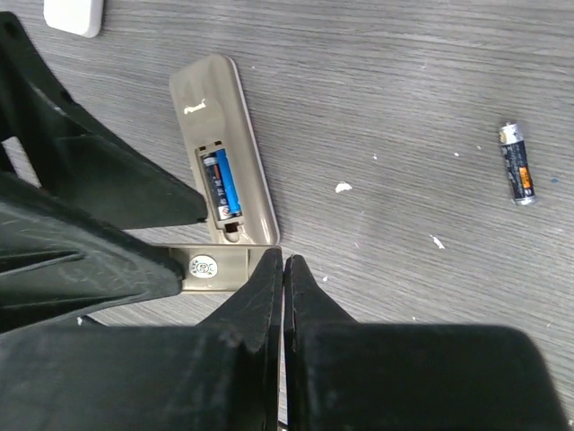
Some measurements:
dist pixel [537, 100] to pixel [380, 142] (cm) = 8.1
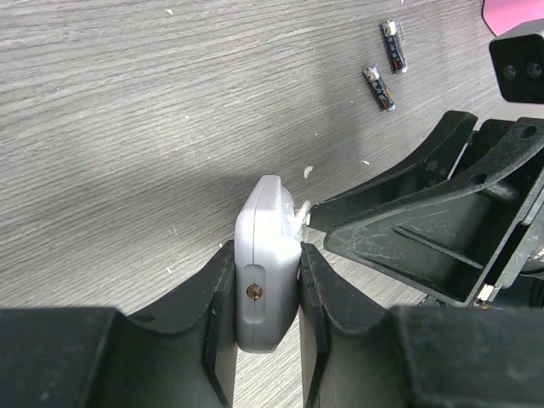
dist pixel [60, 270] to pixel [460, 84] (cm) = 39.3
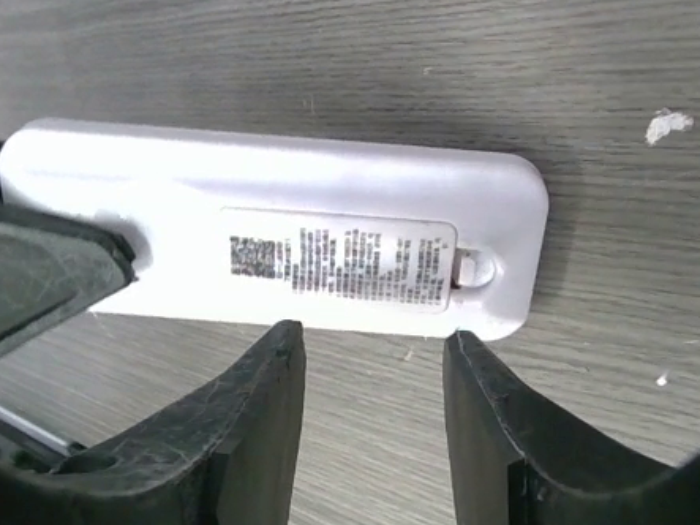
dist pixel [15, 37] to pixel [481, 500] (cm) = 30.3
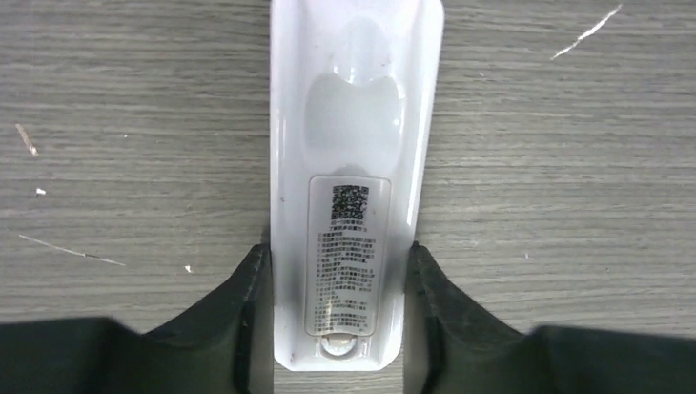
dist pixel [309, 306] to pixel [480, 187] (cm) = 7.4
